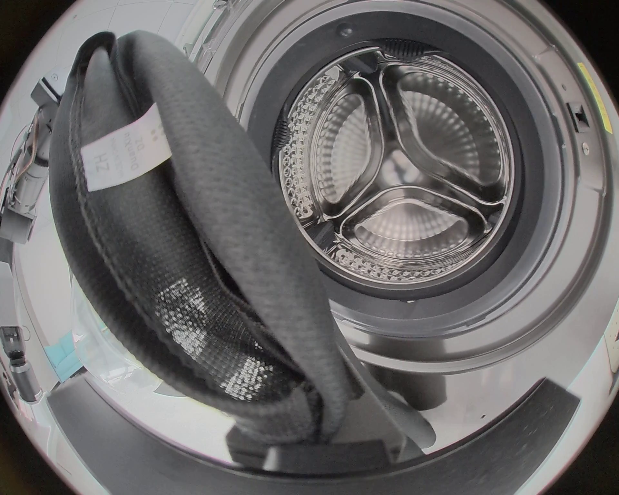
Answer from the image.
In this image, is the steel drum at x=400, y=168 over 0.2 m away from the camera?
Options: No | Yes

Yes

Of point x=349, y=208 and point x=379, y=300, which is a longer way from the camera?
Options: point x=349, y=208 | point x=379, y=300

point x=349, y=208

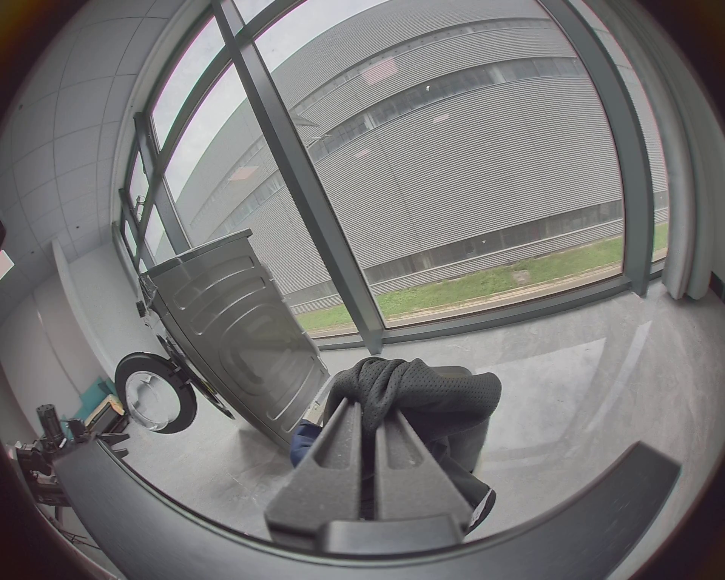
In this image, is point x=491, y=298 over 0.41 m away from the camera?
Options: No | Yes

Yes

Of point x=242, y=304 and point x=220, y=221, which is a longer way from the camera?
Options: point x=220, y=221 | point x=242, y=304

point x=220, y=221

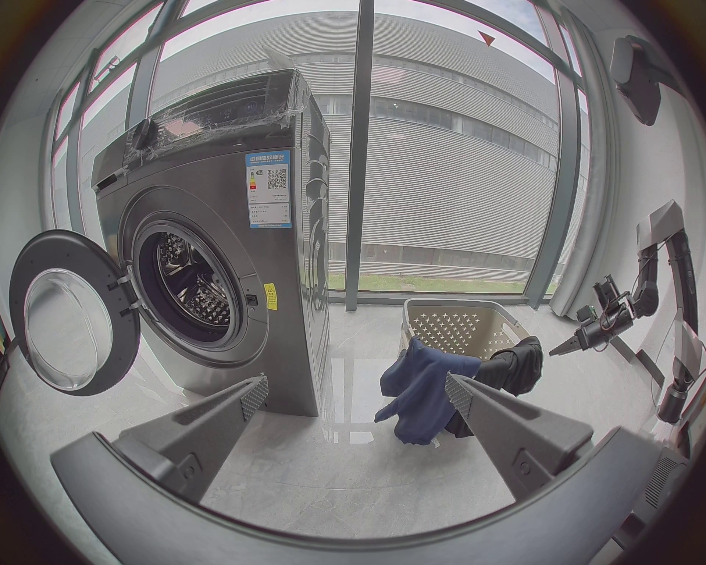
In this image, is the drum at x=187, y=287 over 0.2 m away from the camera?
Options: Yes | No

Yes

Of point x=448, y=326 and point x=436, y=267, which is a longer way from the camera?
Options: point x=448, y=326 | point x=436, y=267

point x=436, y=267

